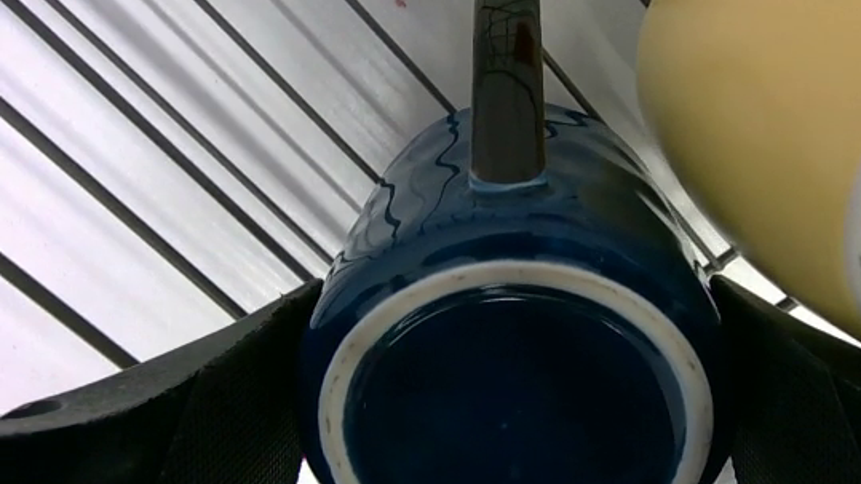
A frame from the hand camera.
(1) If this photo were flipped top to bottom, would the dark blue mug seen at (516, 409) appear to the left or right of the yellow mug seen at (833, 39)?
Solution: Left.
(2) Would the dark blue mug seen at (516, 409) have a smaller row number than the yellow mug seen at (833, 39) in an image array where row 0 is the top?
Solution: No.
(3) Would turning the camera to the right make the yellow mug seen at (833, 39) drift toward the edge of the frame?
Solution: No.
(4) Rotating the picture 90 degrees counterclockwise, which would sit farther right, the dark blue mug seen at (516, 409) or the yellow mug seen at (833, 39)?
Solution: The dark blue mug.
